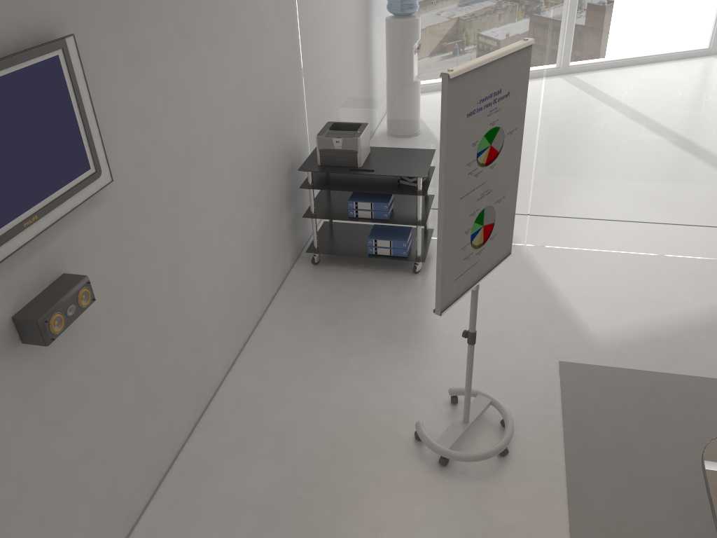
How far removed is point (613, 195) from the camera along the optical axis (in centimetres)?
492

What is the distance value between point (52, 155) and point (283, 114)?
259cm

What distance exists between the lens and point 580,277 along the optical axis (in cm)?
485

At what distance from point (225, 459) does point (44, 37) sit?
227cm

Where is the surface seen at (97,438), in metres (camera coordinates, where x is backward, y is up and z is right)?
(-2.74, -0.75, -1.15)

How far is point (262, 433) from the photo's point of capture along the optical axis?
11.8ft

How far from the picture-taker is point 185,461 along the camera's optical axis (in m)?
3.44

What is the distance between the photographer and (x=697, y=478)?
3201mm

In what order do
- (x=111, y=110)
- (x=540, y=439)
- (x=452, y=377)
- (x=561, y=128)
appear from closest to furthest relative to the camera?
(x=111, y=110) → (x=540, y=439) → (x=452, y=377) → (x=561, y=128)

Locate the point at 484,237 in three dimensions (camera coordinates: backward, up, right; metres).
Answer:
(-2.87, 0.14, 0.58)

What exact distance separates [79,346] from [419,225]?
279 cm

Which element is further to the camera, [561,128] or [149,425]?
[561,128]

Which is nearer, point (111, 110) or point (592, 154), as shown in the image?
point (111, 110)

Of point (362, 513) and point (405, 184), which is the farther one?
point (405, 184)

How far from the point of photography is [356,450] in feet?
11.3

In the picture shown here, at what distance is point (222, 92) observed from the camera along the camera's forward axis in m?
3.65

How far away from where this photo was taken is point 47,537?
2.48m

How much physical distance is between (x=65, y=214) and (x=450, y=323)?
2787mm

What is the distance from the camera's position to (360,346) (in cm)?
424

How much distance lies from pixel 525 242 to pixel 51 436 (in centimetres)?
403

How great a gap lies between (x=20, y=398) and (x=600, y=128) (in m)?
4.18

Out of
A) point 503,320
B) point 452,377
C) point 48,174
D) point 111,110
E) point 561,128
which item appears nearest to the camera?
point 48,174

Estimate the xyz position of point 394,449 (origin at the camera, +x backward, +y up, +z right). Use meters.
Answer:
(-3.45, -1.00, 0.20)
